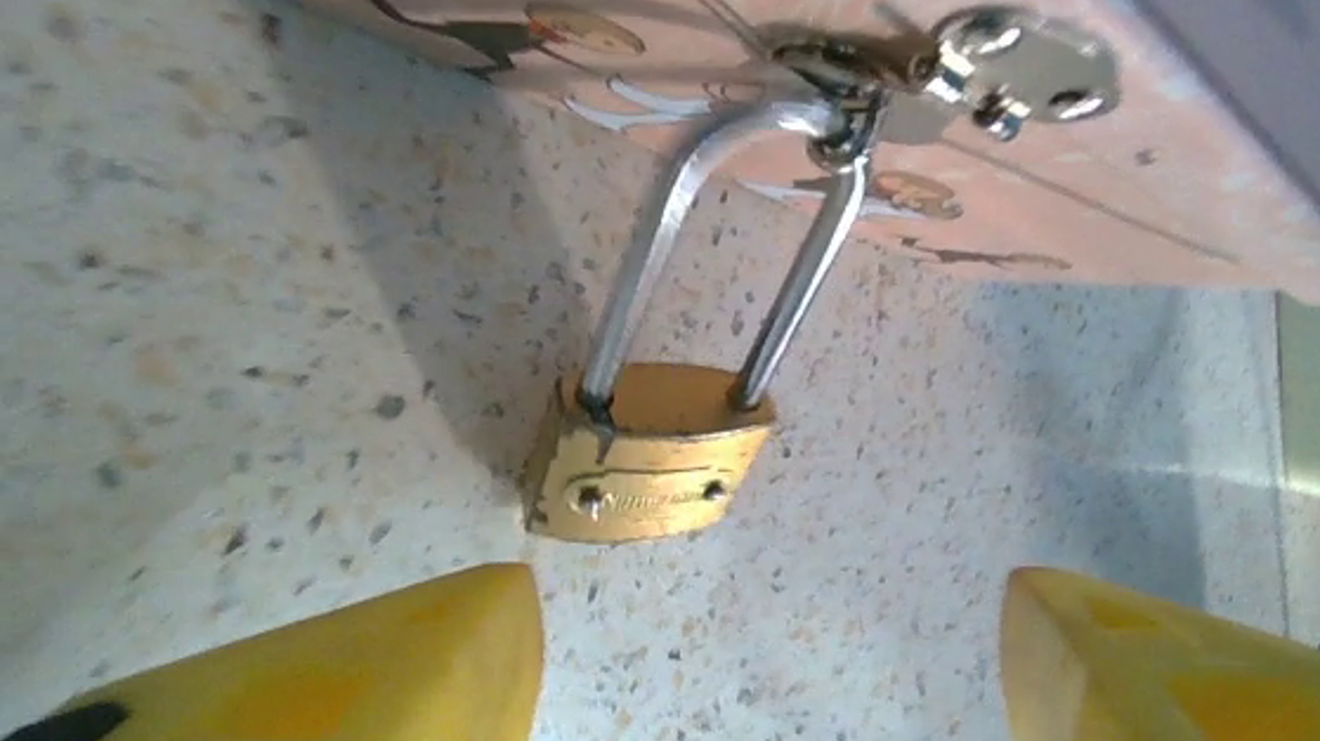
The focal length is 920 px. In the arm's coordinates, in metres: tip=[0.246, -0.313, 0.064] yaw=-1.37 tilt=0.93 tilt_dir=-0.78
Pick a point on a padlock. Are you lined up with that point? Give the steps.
Padlock: at (648, 447)
Where the gripper would land if lowered straight down: (519, 531)
Gap right in the picture ≈ 0.008 m
Gap up in the picture ≈ 0.013 m
Picture right, in the arm's axes = (cos(yaw), sin(yaw)) = (cos(-1.37), sin(-1.37)) = (0.199, -0.980)
Picture up, in the arm's axes = (-sin(yaw), cos(yaw)) = (0.980, 0.199)
Move = gap right × picture right + gap up × picture up = 0.008 × (0.199, -0.980) + 0.013 × (0.980, 0.199) = (0.014, -0.005) m
New position = tip + move = (0.246, -0.313) + (0.014, -0.005) = (0.260, -0.318) m
Distance to move = √(0.014² + (-0.005)²) = 0.015 m
Lined up (within 0.02 m)? 0.015 < 0.02, so yes
